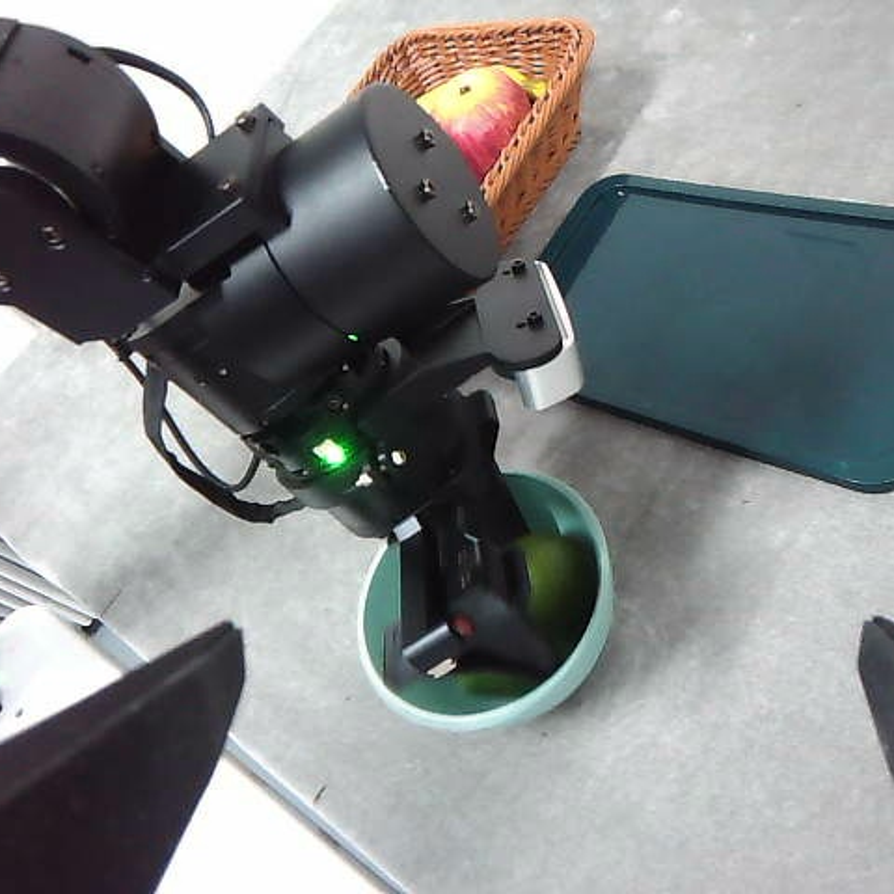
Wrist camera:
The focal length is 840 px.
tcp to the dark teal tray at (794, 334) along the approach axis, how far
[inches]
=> 12.8
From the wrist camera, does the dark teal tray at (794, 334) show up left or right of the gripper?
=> right
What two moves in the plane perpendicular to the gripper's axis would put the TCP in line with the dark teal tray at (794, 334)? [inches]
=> 5.0 right / 1.3 down
